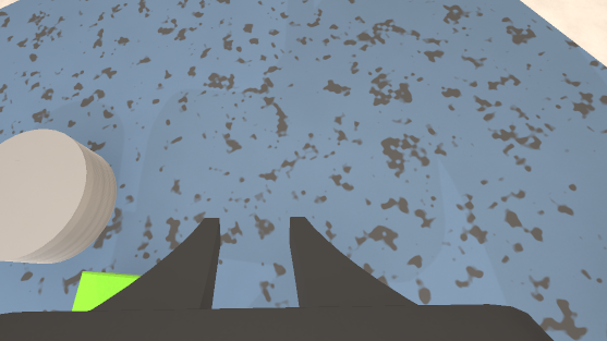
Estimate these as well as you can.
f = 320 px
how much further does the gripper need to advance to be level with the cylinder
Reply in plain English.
Estimated 9 millimeters.
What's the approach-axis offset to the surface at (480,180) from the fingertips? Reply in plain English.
I'd say 14 millimeters.
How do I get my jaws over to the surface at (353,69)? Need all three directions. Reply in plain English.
Looks like 54 millimeters right, 58 millimeters up and 63 millimeters forward.
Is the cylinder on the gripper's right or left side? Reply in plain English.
Left, as far as I can tell.
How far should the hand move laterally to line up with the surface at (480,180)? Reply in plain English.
About 101 millimeters right, I think.
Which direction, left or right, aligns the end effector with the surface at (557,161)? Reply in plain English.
Right for the surface at (557,161).
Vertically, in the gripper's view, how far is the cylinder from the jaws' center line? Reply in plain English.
Looks like 10 millimeters up.
